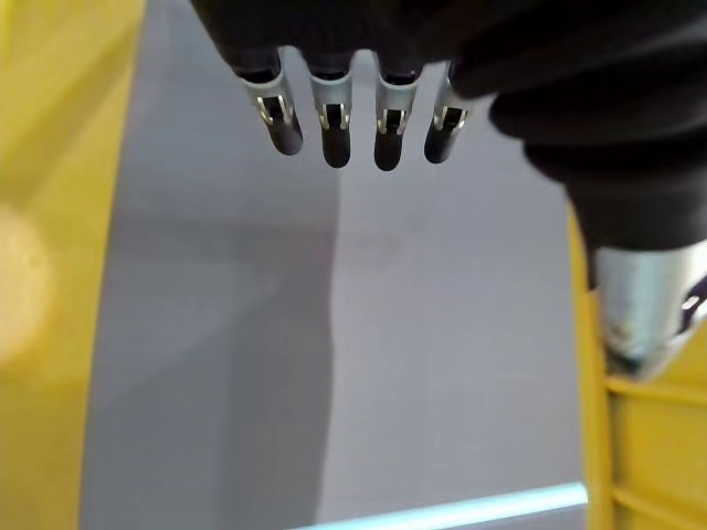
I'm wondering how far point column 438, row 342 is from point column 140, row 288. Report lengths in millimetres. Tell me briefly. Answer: Approximately 572 mm.
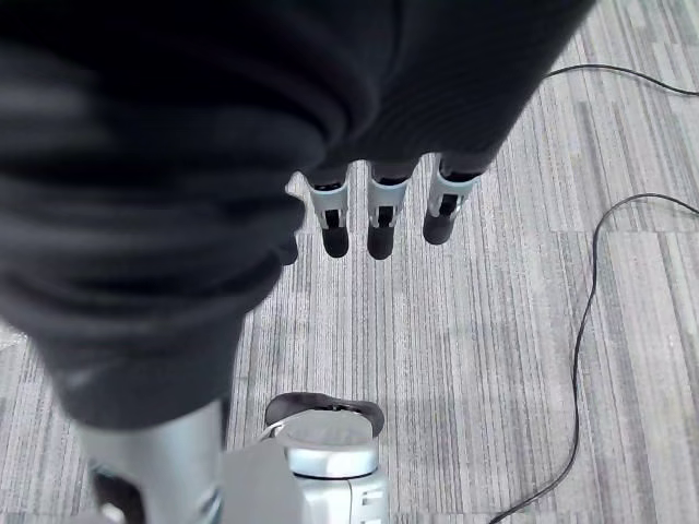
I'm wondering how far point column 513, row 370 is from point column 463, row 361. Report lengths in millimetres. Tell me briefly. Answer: Approximately 82 mm.
